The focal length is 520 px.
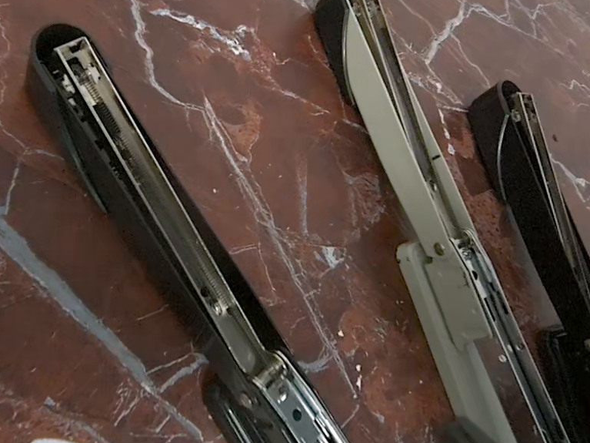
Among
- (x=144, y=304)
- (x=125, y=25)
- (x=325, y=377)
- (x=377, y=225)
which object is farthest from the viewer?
(x=377, y=225)

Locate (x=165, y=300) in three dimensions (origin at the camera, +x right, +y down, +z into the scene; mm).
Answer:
(-53, 29, 205)

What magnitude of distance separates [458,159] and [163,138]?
0.636ft

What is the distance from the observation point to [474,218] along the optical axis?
0.331 meters

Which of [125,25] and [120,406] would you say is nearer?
[120,406]

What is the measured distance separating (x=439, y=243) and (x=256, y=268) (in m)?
0.093

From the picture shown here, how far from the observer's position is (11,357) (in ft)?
0.546

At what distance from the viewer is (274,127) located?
25.9cm

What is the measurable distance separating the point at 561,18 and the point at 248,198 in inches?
14.43

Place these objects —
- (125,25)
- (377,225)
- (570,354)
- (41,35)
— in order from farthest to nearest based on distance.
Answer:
(570,354)
(377,225)
(125,25)
(41,35)

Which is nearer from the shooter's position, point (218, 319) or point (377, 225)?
point (218, 319)

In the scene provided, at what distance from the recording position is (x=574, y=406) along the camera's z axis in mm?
323

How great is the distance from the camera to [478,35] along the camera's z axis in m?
0.389

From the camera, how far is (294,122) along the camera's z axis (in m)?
0.267

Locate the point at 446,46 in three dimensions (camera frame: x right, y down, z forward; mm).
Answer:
(98, -111, 364)

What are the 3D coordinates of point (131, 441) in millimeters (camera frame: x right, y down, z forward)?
(-59, 72, 186)

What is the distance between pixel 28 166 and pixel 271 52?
0.461ft

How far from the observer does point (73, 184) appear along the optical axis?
0.191m

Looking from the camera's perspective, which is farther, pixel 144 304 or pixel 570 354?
pixel 570 354

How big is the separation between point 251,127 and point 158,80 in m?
0.050

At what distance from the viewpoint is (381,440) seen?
0.251 metres

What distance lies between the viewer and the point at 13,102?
18.4 cm

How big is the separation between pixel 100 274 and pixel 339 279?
0.379ft
